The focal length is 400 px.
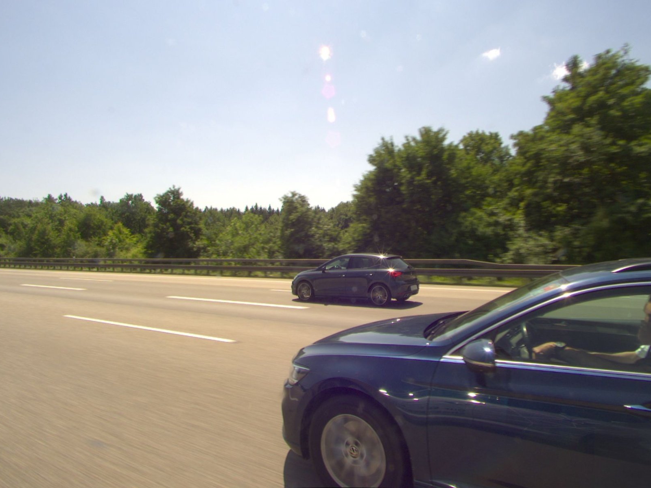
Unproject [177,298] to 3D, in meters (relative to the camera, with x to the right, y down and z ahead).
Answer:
(-4.91, 1.75, 13.45)

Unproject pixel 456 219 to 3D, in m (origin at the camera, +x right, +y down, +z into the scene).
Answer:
(8.20, -1.48, 24.69)

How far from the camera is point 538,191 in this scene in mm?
22451

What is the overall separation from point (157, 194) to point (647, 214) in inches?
1475

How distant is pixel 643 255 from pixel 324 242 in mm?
19158

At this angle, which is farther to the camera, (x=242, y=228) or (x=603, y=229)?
(x=242, y=228)

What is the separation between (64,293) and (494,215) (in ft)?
71.4

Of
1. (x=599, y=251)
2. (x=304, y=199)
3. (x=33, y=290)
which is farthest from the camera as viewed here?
(x=304, y=199)

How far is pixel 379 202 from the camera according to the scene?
88.2 feet

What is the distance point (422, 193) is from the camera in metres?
25.3

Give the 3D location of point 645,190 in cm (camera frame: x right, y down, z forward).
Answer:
(1654, -265, 2000)

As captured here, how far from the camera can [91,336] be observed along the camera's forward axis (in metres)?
7.43

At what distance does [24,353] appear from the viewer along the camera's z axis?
6288 millimetres

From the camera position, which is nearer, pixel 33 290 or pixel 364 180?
pixel 33 290

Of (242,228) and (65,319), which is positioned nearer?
(65,319)

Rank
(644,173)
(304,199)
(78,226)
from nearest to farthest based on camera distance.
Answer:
(644,173) < (304,199) < (78,226)

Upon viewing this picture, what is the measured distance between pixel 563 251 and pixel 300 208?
1781 centimetres

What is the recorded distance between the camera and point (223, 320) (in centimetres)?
909

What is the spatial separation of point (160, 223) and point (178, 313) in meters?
30.9

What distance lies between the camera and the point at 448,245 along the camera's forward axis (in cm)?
2342

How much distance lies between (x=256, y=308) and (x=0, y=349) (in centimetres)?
556

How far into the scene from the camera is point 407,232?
1048 inches

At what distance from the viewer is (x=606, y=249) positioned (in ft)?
62.6
